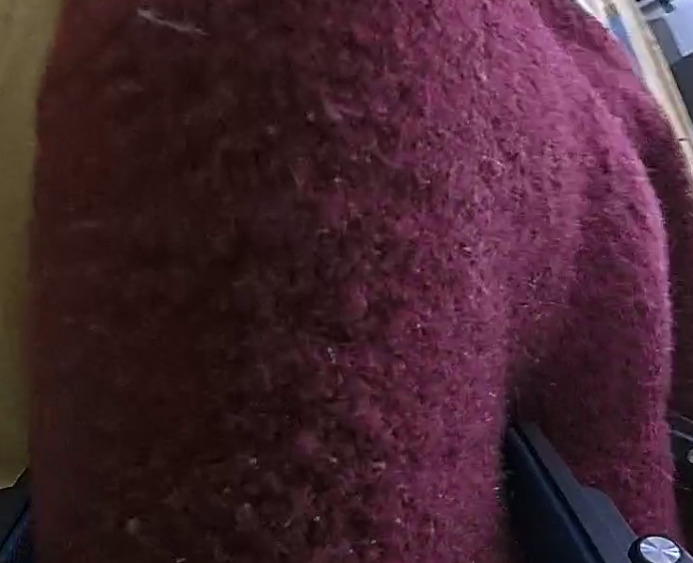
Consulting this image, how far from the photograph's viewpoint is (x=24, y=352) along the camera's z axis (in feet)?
0.335

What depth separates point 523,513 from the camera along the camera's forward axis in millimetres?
97

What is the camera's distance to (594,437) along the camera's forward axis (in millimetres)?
115

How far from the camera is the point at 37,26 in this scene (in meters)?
0.115

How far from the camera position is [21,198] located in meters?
0.107

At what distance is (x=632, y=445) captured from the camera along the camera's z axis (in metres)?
0.118

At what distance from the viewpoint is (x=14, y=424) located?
0.098 metres

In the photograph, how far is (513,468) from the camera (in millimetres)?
102

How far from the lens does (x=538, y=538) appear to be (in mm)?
90
